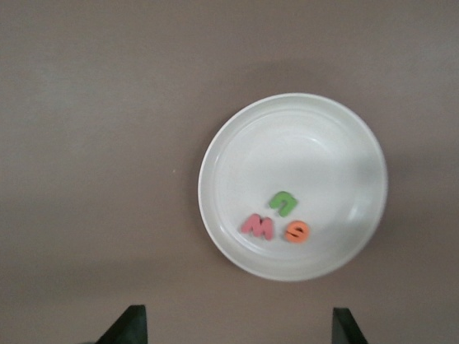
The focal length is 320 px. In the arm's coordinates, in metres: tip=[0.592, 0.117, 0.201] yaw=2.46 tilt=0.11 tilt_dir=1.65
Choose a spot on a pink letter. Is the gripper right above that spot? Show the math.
Pink letter: at (259, 226)
Spot straight below the gripper: (238, 219)
Offset right in the image ≈ 0.023 m
Offset up in the image ≈ -0.009 m
Image right, in the arm's axes = (cos(yaw), sin(yaw)) = (cos(2.46), sin(2.46)) = (-0.777, 0.630)
Image up, in the arm's axes = (-sin(yaw), cos(yaw)) = (-0.630, -0.777)
Move = offset right × image right + offset up × image up = 0.023 × (-0.777, 0.630) + (-0.009) × (-0.630, -0.777) = (-0.012, 0.021) m
Target = tip + move = (0.592, 0.117) + (-0.012, 0.021) = (0.580, 0.138) m
Distance to move = √((-0.012)² + 0.021²) = 0.024 m
Lined up (within 0.02 m)? 0.024 ≥ 0.02, so no
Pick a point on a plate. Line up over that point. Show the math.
Plate: at (298, 144)
Spot straight below the gripper: (238, 219)
Offset right in the image ≈ 0.065 m
Offset up in the image ≈ 0.081 m
Image right, in the arm's axes = (cos(yaw), sin(yaw)) = (cos(2.46), sin(2.46)) = (-0.777, 0.630)
Image up, in the arm's axes = (-sin(yaw), cos(yaw)) = (-0.630, -0.777)
Move = offset right × image right + offset up × image up = 0.065 × (-0.777, 0.630) + 0.081 × (-0.630, -0.777) = (-0.102, -0.022) m
Target = tip + move = (0.592, 0.117) + (-0.102, -0.022) = (0.490, 0.095) m
Distance to move = √((-0.102)² + (-0.022)²) = 0.104 m
Already lined up (within 0.02 m)? 0.104 ≥ 0.02, so no
